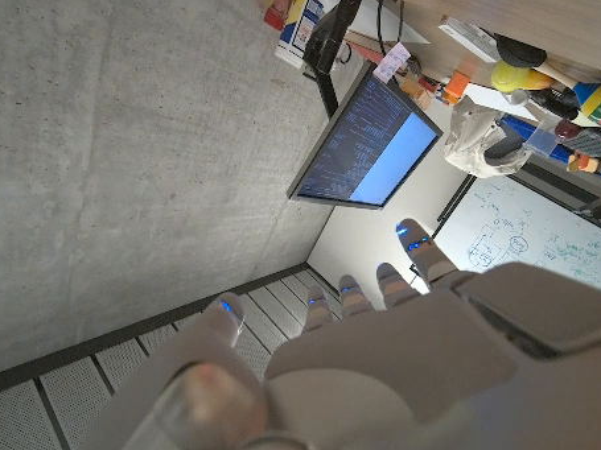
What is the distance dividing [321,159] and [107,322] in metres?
1.297

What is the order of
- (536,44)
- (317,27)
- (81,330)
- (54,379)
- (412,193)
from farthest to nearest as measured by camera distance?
(412,193)
(81,330)
(54,379)
(317,27)
(536,44)

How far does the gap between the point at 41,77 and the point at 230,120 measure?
0.643 metres

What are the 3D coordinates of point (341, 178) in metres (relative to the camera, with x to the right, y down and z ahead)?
(0.129, -0.133, 0.933)

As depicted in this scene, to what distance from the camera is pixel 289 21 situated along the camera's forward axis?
3.426 feet

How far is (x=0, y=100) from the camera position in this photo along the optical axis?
0.749 meters

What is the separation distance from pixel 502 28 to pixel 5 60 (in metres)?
1.052

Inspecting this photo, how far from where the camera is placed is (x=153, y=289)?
1.513m

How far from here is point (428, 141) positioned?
3.798ft

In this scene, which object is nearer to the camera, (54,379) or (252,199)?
(54,379)

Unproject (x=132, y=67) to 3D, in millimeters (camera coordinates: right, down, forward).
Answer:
(-516, -442, 926)

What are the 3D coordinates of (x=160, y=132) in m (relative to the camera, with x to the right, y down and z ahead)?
(-0.517, -0.311, 1.099)

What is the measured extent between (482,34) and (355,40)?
699 millimetres

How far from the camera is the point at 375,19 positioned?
867 mm

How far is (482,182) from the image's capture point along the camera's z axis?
180.1 centimetres

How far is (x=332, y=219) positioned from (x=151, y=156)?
1821 mm

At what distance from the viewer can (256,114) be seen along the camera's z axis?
4.600 feet

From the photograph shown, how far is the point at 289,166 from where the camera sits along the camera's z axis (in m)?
1.830

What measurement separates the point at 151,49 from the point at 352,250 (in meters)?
2.042

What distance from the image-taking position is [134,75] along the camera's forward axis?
939 mm

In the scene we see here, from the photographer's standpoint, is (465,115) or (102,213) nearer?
(102,213)

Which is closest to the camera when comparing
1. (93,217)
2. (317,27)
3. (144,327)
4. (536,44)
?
(536,44)

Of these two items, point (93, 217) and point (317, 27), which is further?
point (93, 217)
